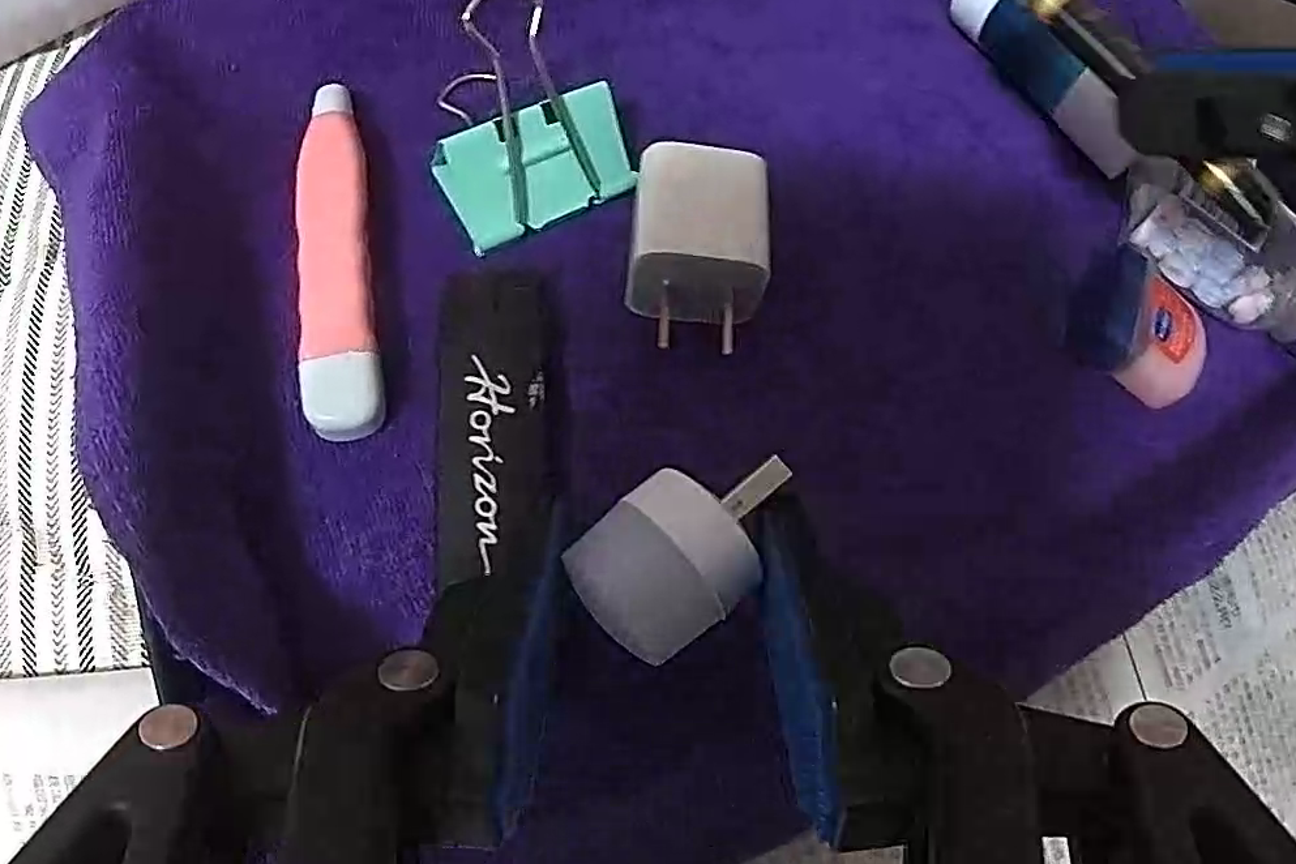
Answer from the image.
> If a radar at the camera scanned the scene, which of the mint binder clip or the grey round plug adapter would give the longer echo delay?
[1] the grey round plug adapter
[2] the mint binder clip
2
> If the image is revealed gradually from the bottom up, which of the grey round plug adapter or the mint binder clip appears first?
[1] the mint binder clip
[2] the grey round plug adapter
2
